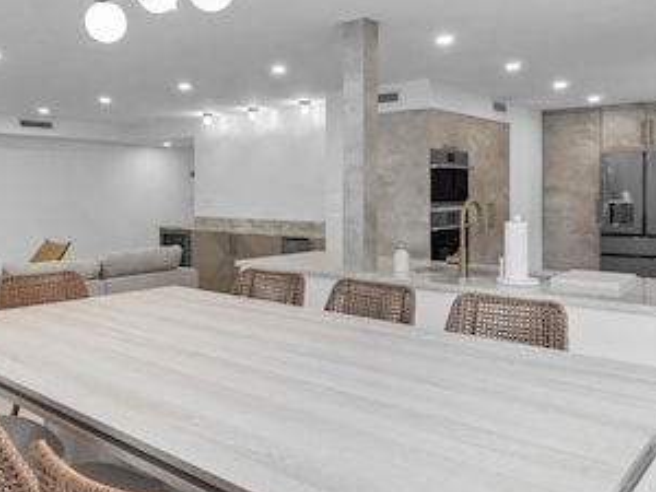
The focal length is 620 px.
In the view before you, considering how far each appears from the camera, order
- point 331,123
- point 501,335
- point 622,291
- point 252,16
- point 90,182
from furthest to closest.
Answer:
point 90,182 > point 331,123 > point 252,16 > point 622,291 > point 501,335

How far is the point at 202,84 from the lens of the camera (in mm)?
5998

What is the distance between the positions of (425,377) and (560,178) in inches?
276

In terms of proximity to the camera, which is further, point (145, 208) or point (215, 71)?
point (145, 208)

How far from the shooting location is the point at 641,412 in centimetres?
142

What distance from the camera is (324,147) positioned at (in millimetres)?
7366

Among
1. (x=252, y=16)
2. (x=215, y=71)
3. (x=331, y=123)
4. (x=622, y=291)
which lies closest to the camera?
(x=622, y=291)

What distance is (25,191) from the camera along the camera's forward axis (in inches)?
361

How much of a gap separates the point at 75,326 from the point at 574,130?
281 inches

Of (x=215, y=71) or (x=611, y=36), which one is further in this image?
(x=215, y=71)

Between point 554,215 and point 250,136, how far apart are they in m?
4.06

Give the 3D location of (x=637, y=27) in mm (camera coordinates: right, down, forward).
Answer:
(1991, -1431, 4008)

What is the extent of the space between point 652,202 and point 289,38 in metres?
5.00

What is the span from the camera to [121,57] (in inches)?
189

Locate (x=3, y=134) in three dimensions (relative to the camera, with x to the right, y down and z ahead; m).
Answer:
(-4.62, -1.60, 8.35)

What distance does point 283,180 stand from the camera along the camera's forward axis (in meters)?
7.95

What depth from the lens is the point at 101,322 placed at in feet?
7.38

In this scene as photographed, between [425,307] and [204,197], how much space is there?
6.04 metres

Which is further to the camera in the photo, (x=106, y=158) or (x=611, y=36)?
(x=106, y=158)

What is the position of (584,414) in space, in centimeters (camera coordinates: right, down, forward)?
(54, 35, 140)

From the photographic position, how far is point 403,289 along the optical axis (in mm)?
2582

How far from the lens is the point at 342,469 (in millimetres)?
1110

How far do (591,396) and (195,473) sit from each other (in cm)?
92
